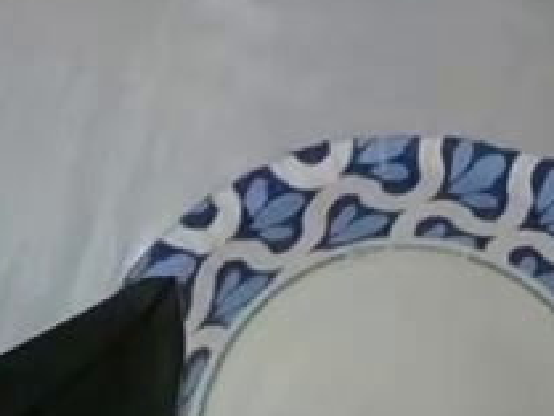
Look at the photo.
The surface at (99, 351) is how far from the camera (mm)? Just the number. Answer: 86
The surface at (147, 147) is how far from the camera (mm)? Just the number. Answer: 299
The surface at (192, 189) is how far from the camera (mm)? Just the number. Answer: 295
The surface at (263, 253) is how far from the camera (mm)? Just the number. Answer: 260
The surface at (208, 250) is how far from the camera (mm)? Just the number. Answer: 248
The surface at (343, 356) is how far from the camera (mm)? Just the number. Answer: 280
